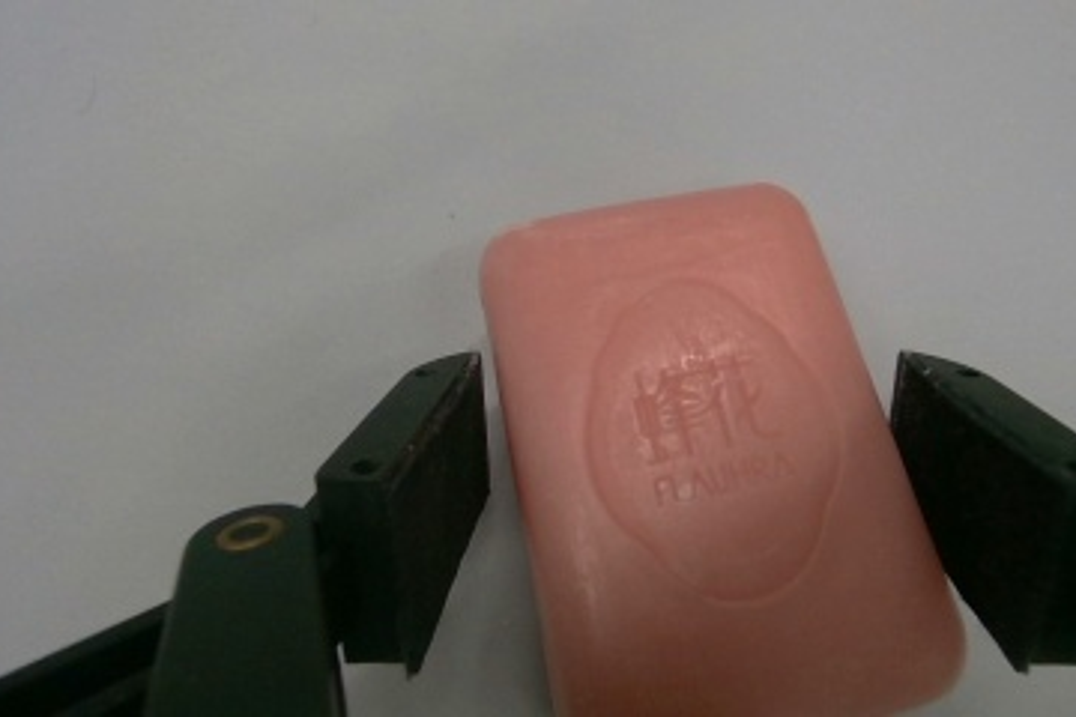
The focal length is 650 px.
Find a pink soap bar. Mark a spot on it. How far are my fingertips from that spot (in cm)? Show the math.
Where the fingertips would meet: pixel (674, 401), depth: about 11.4 cm
Pink soap bar: pixel (742, 590), depth: about 8.1 cm
Ahead = object depth - fingertip depth = 8.1 - 11.4 = -3.3 cm
Right of the fingertips: about 0.6 cm
Down from the fingertips: about 2.1 cm
Total distance = sqrt(ahead^2 + right^2 + down^2) = sqrt((-3.3)^2 + 0.6^2 + 2.1^2) = 4.0 cm
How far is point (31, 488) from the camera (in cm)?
10.8
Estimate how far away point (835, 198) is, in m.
0.134
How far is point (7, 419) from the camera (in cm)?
11.1
